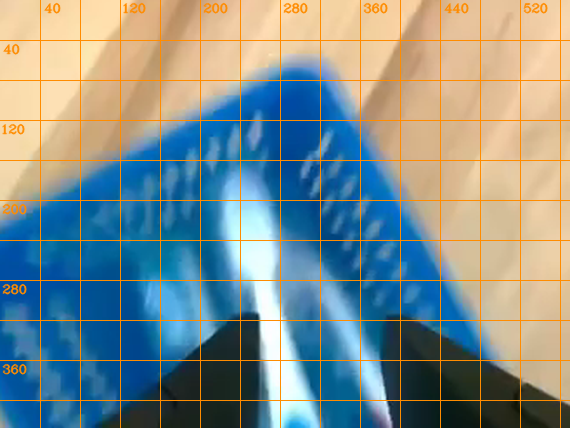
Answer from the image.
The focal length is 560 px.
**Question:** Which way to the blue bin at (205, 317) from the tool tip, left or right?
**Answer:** left

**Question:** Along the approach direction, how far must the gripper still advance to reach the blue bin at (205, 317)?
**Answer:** 6.3 cm

